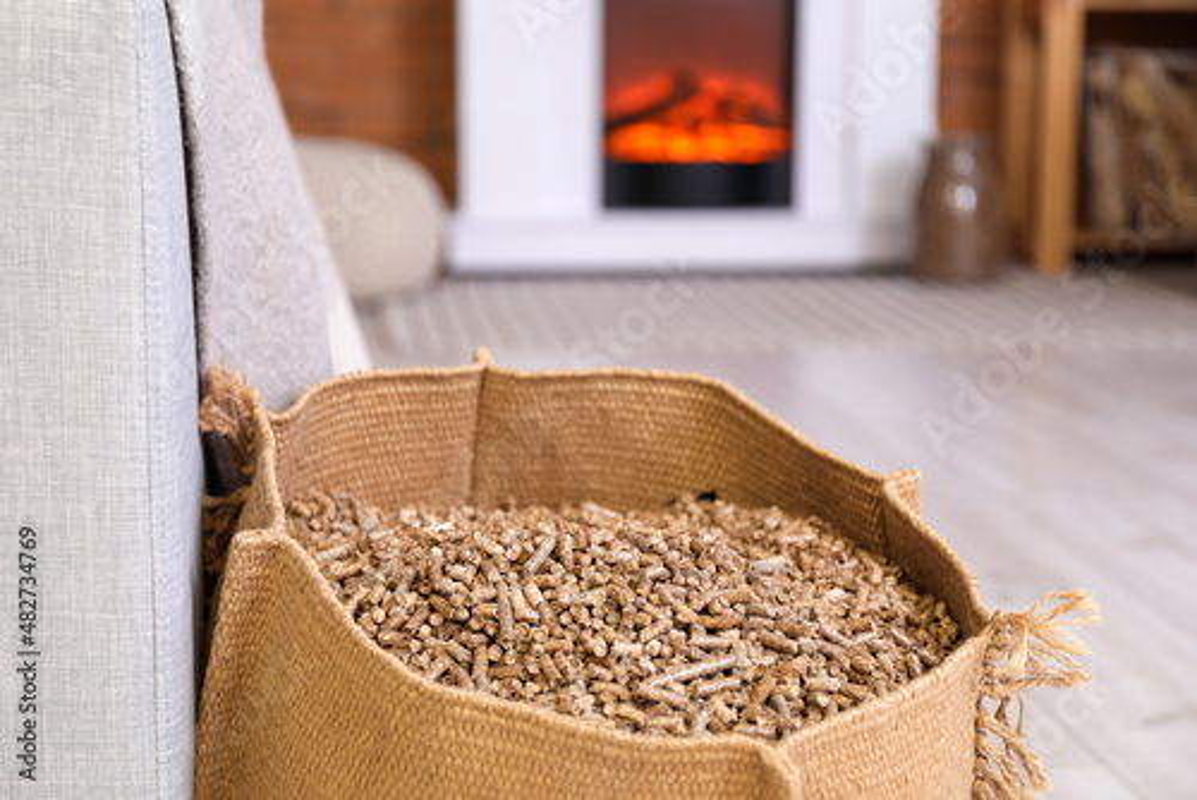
> What's the range from the camera to the pile of wood pellets (feet)? Leave out the unit.
4.2
> If you measured the sack rim with a tape, what would you get along its longest side (feet)? Leave out the unit.
1.2
> Can you estimate how long the dark vase is (feet)? Leave out the unit.
0.7
